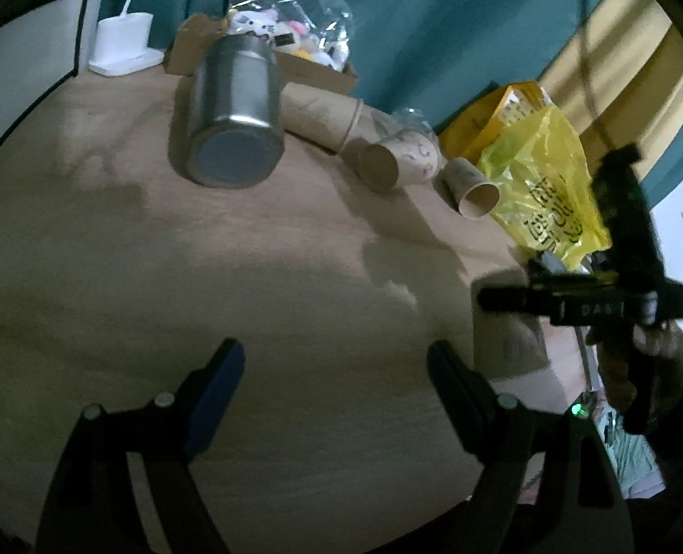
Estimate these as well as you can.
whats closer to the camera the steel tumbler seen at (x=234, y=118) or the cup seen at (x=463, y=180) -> steel tumbler
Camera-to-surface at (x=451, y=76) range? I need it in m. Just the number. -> 0.407
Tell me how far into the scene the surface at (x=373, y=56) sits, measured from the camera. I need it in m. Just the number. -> 0.394
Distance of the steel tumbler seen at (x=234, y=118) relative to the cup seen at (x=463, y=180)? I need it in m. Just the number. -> 0.330
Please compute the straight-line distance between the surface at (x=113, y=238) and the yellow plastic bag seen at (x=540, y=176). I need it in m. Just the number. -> 0.608
